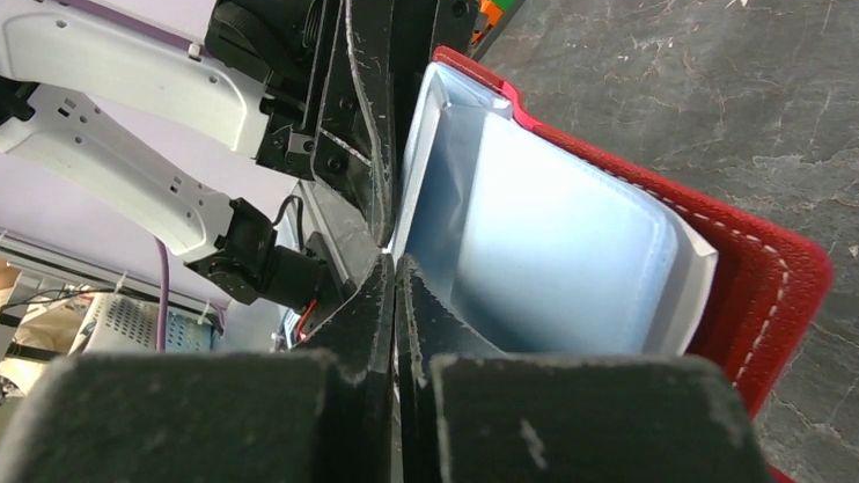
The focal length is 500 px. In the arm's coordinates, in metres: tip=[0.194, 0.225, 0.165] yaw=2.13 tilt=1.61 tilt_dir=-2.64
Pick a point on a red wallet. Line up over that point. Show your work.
Red wallet: pixel (773, 275)
Where the gripper would land: (676, 395)
Offset right in the image ≈ 0.080 m
Offset up in the image ≈ -0.040 m (as if seen from straight overhead; perspective puts the point's pixel above the landing spot)
Image right, in the arm's axes = (cos(yaw), sin(yaw)) = (cos(2.13), sin(2.13)) = (-0.531, 0.848)
Image up, in the arm's axes = (-sin(yaw), cos(yaw)) = (-0.848, -0.531)
Move = offset right · image right + offset up · image up = 0.080 · (-0.531, 0.848) + (-0.040) · (-0.848, -0.531) = (-0.009, 0.089) m
New position = tip + move = (0.194, 0.225) + (-0.009, 0.089) = (0.185, 0.314) m
Distance to move = √((-0.009)² + 0.089²) = 0.089 m
Lined up before the move (within 0.02 m)? 0.089 ≥ 0.02, so no
